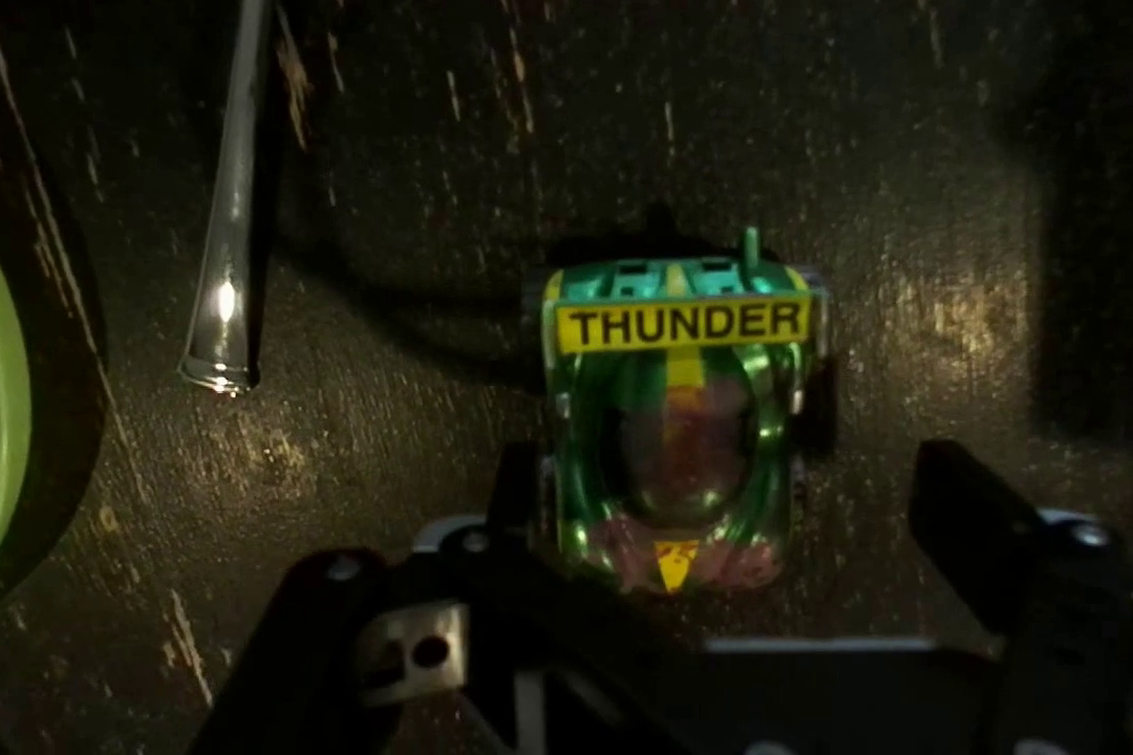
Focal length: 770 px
Question: What's the toy car's width? Give it in cm. Format: JSON
Answer: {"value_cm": 5.0}

Question: Using depth, how far is the toy car at (681,339) from the yellow triangle at (677,554)? Give it in cm. Format: JSON
Answer: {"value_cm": 4.7}

